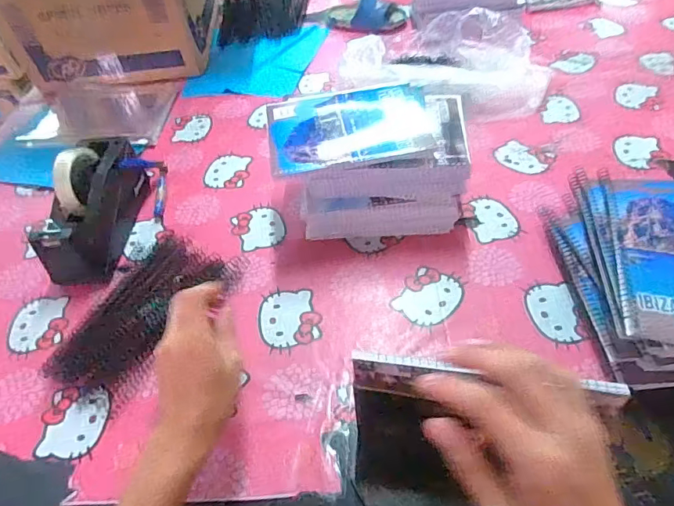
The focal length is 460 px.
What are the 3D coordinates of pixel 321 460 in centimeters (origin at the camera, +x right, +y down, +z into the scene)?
(-1.5, 20.2, 46.4)

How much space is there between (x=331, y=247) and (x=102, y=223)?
0.310 metres

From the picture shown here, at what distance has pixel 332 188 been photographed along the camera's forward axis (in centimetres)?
58.5

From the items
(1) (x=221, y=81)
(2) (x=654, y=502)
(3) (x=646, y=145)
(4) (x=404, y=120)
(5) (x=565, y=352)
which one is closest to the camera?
(2) (x=654, y=502)

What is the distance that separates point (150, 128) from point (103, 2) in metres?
0.245

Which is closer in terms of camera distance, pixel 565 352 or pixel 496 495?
pixel 496 495

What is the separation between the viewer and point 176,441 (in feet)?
1.253

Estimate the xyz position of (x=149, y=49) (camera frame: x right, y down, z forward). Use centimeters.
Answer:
(-36.8, -40.0, 90.2)

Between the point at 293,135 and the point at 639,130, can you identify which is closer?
the point at 293,135

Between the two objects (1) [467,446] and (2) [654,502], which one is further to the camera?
(2) [654,502]

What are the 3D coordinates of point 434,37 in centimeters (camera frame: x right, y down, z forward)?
(18.6, -41.0, 86.5)

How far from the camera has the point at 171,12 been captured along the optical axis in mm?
845

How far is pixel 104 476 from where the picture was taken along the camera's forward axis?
1.546ft

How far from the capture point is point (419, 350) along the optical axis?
20.76 inches

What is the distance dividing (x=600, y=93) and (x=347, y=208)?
53.8cm

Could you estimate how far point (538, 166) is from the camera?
693 mm

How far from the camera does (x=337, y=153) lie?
0.552 meters

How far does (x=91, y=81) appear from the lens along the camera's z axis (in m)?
0.962

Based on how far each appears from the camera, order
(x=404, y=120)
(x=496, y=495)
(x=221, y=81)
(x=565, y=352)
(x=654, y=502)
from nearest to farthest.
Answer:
(x=496, y=495) → (x=654, y=502) → (x=565, y=352) → (x=404, y=120) → (x=221, y=81)

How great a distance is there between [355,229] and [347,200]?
47 millimetres

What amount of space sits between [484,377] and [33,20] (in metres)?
1.009

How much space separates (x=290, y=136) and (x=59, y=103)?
0.687 meters

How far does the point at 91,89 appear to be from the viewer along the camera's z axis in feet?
3.195
